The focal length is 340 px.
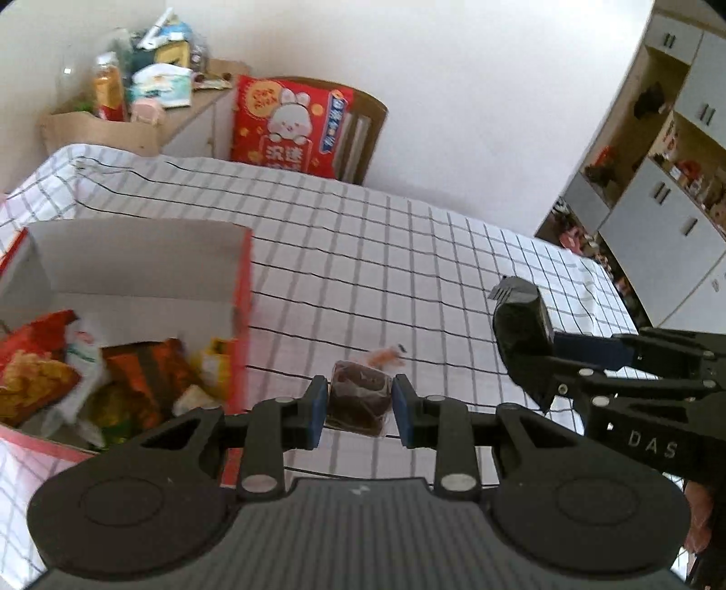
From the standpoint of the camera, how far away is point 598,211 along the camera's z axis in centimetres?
217.7

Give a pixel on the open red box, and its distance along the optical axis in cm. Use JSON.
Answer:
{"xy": [241, 291], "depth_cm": 25.4}

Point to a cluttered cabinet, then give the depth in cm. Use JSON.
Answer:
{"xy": [136, 95], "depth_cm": 53.2}

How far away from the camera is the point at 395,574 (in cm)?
3.8

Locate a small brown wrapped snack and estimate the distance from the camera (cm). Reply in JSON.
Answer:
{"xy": [359, 400], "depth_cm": 13.9}

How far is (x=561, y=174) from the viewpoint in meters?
1.132

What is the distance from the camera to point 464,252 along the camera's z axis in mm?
529

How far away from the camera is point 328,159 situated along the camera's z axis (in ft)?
3.331

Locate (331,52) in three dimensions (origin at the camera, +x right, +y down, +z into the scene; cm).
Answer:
(-9.3, -78.4, 84.9)

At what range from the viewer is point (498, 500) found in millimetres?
52

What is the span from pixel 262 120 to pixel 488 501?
1.049m

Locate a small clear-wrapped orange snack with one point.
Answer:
[386, 356]

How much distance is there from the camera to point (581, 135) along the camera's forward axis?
3.230 feet

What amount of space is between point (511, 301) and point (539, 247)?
54.4 centimetres

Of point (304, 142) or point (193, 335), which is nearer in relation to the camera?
point (193, 335)

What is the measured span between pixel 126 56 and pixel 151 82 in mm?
124

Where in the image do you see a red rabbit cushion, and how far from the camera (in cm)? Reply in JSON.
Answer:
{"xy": [291, 127], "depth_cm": 89.7}

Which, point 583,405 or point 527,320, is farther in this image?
point 527,320

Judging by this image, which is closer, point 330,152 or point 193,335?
point 193,335

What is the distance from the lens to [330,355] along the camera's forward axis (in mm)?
355

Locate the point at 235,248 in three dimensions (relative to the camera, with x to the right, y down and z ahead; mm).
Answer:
(-120, -53, 306)

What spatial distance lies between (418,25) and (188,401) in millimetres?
1110
